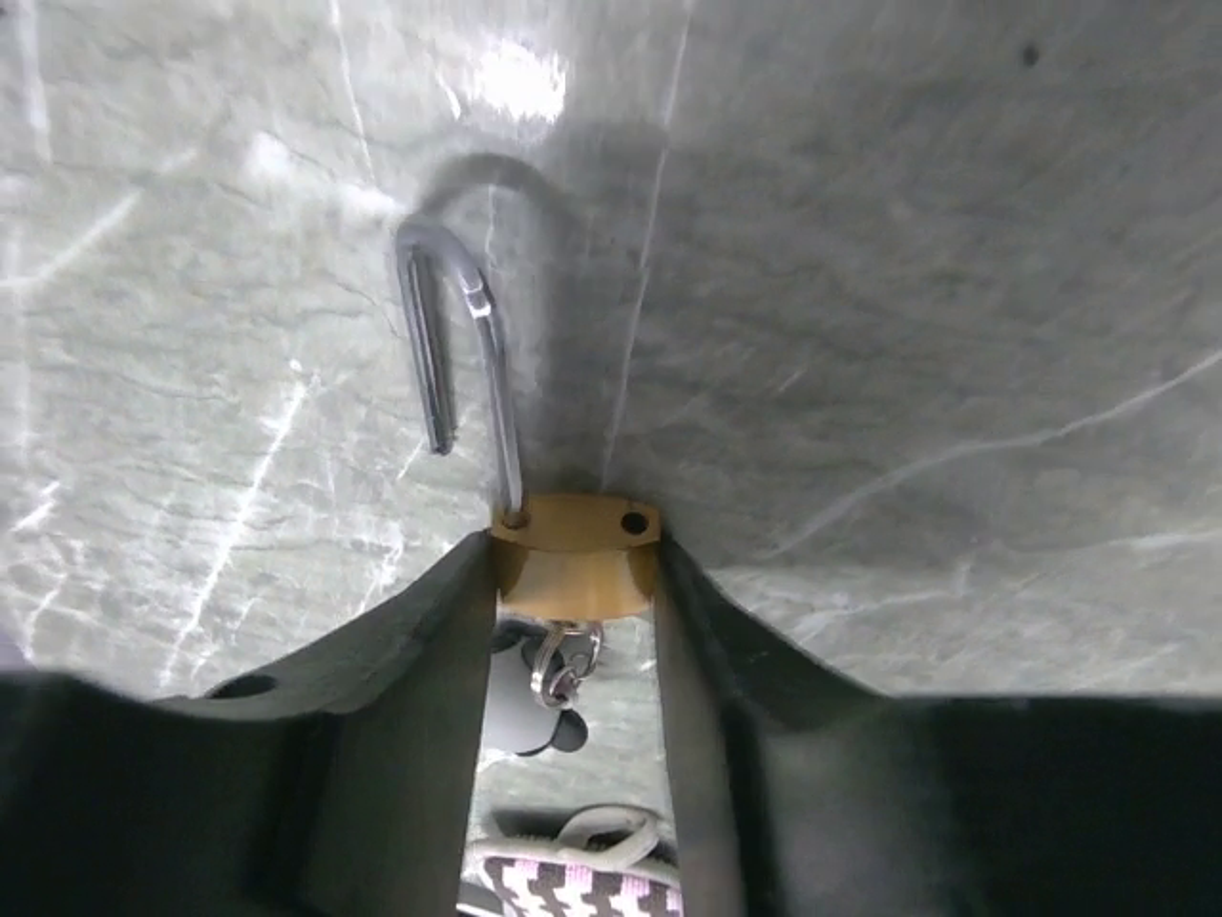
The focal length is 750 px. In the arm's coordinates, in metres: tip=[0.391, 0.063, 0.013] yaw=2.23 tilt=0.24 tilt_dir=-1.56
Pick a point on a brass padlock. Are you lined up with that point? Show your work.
Brass padlock: pixel (575, 553)
Where the gripper would land: (578, 552)
Offset right in the image ≈ 0.002 m
Offset up in the image ≈ 0.015 m
Image right, in the arm's axes = (cos(yaw), sin(yaw)) = (cos(2.23), sin(2.23)) = (-0.612, 0.790)
Image up, in the arm's axes = (-sin(yaw), cos(yaw)) = (-0.790, -0.612)
Move = offset right * image right + offset up * image up = 0.002 * (-0.612, 0.790) + 0.015 * (-0.790, -0.612) = (-0.013, -0.008) m
Target = tip + move = (0.391, 0.063) + (-0.013, -0.008) = (0.378, 0.055) m
Length of the move = sqrt((-0.013)^2 + (-0.008)^2) = 0.015 m
Lined up (within 0.02 m)? 0.015 < 0.02, so yes
